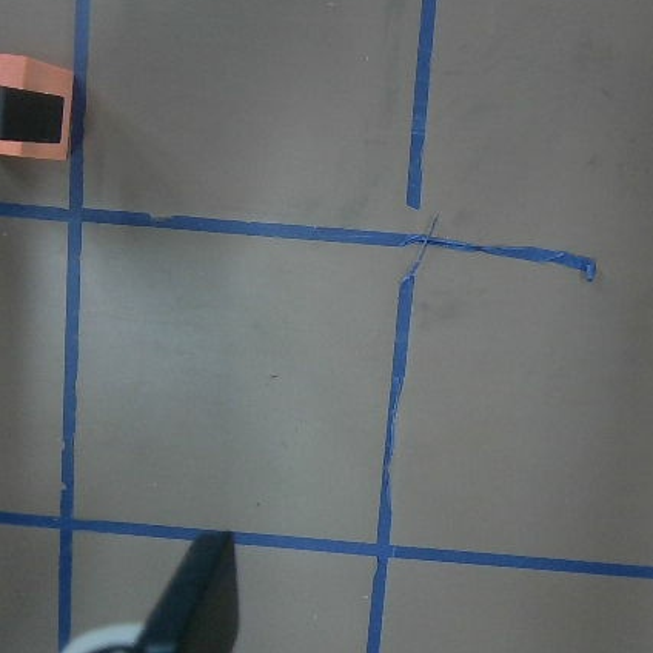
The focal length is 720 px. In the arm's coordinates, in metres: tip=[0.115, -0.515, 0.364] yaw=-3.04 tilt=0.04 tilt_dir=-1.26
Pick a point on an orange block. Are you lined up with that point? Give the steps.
Orange block: at (11, 70)
Where the gripper would land: (421, 335)
Error right in the image ~ -0.255 m
Error up in the image ~ 0.182 m
Image right, in the arm's axes = (cos(yaw), sin(yaw)) = (cos(-3.04), sin(-3.04)) = (-0.995, -0.101)
Image up, in the arm's axes = (-sin(yaw), cos(yaw)) = (0.101, -0.995)
Move = error right * image right + error up * image up = -0.255 * (-0.995, -0.101) + 0.182 * (0.101, -0.995) = (0.272, -0.155) m
Goal = tip + move = (0.115, -0.515) + (0.272, -0.155) = (0.387, -0.670) m
Distance to move = sqrt(0.272**2 + (-0.155)**2) = 0.313 m
Lined up (within 0.02 m)? 0.313 >= 0.02, so no
